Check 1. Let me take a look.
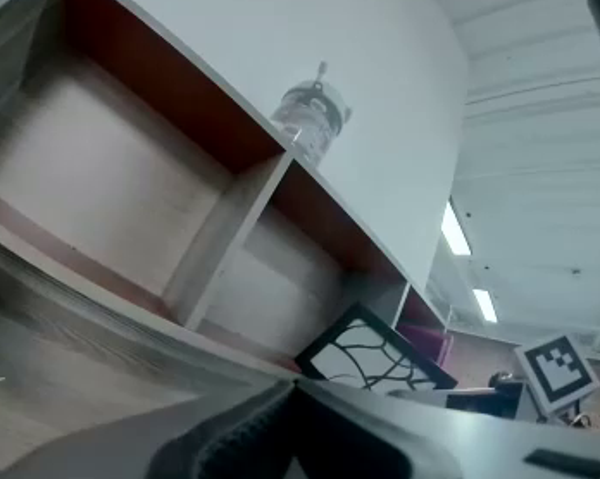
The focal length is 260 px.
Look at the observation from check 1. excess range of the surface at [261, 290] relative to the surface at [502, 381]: 9.2 in.
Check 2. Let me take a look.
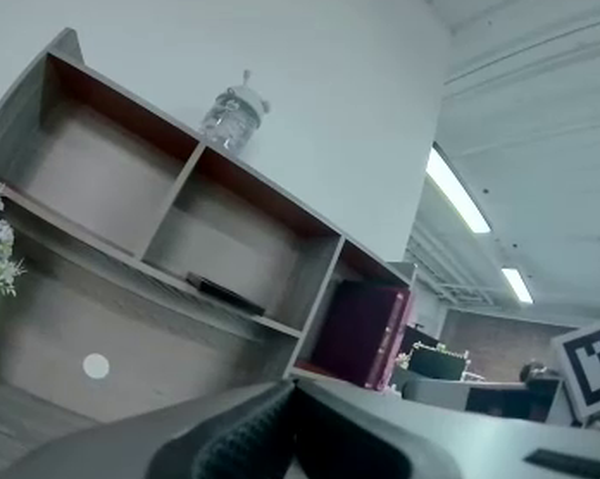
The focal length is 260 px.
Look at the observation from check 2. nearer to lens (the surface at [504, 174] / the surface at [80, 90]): The surface at [80, 90].
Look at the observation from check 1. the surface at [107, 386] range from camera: 10.1 in.
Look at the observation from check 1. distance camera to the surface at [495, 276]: 123.8 in.
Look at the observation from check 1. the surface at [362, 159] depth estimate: 22.4 in.
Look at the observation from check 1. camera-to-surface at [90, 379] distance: 9.6 in.
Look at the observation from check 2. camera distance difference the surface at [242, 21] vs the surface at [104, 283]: 6.5 in.
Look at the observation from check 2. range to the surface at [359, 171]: 28.9 in.
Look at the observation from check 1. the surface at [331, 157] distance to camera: 20.0 in.
